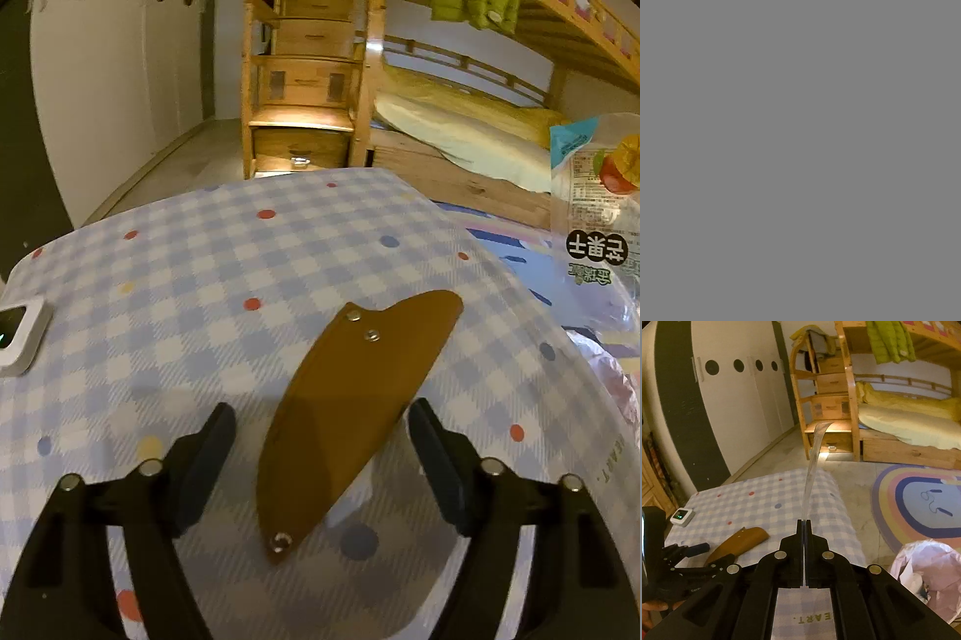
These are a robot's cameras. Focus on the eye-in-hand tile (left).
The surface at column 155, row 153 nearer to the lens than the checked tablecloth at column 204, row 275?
No

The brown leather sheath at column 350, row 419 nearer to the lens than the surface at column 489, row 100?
Yes

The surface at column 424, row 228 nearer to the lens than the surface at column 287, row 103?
Yes

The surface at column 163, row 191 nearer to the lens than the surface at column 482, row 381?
No

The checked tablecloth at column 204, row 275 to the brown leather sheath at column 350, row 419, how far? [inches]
4.9 inches

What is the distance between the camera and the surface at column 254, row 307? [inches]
About 6.5 inches from the camera.

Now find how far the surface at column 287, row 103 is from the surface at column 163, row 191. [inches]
~28.2 inches

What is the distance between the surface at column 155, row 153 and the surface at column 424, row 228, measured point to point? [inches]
About 67.5 inches apart.

